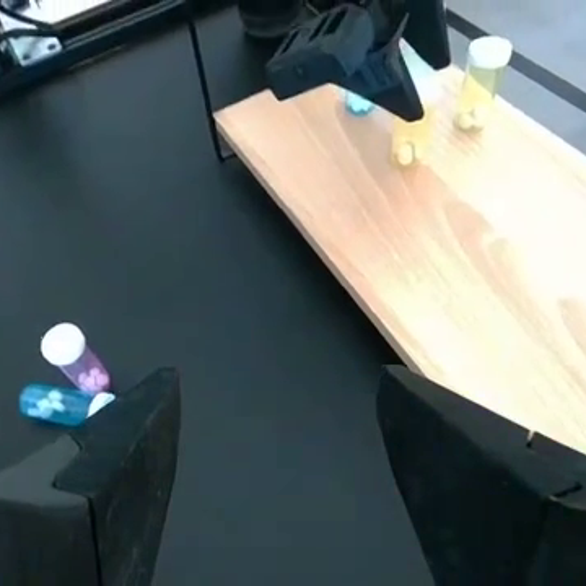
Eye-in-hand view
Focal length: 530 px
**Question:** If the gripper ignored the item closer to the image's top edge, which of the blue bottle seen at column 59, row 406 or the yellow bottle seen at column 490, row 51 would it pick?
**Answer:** the blue bottle

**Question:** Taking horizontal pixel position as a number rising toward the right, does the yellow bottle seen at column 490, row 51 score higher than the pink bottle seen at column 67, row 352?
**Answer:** yes

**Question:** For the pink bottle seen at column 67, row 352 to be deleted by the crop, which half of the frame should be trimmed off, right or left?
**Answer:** left

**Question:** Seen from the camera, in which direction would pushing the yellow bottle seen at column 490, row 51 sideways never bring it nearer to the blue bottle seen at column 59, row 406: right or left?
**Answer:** right

